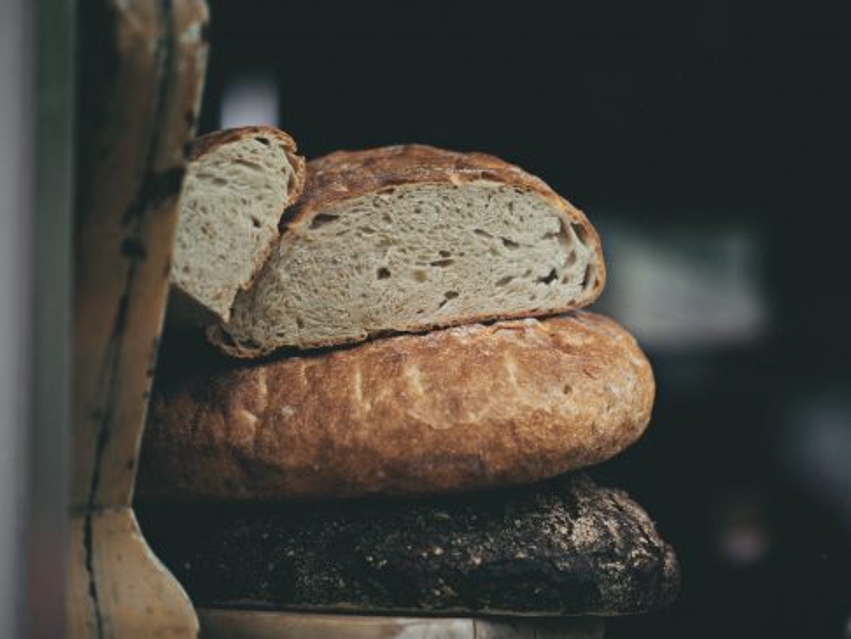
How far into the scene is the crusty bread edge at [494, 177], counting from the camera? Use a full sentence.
Looking through the camera, the crusty bread edge at [494, 177] is about 35.0 inches away.
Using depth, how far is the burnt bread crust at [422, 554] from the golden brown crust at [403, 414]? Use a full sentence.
The distance separating the burnt bread crust at [422, 554] and the golden brown crust at [403, 414] is roughly 2.9 inches.
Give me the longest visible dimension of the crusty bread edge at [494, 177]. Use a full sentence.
The estimate for the length of the crusty bread edge at [494, 177] is 8.3 inches.
